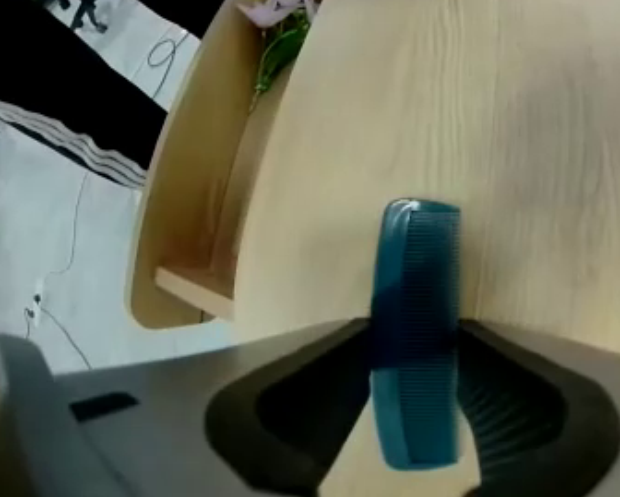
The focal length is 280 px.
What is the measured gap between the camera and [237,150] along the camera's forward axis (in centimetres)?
31.1

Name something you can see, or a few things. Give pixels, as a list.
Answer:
- table [595,72]

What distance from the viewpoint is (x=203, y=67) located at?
0.252 m

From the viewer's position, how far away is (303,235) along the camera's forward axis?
0.452 feet

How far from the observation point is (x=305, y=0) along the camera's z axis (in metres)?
0.229
